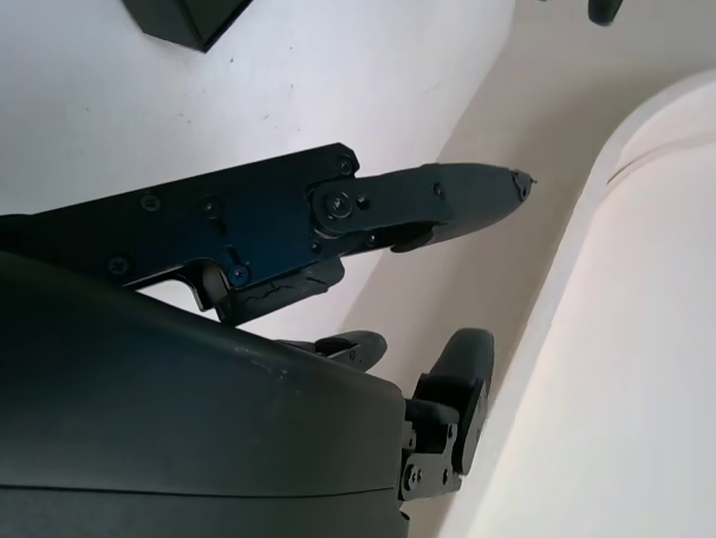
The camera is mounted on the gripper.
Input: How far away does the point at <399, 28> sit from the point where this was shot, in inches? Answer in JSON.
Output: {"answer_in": 18.1}
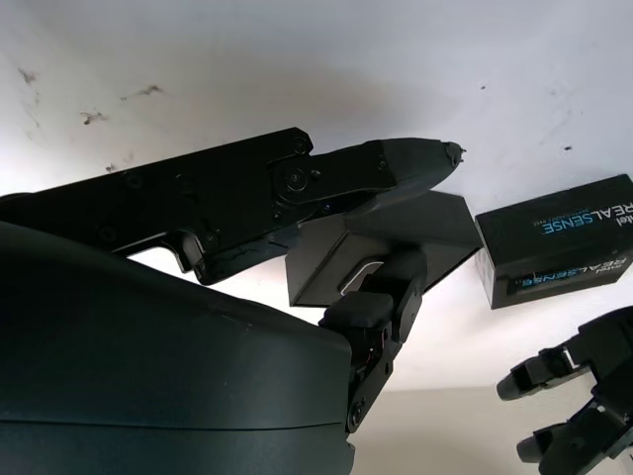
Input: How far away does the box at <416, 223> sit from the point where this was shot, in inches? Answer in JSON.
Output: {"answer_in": 8.2}
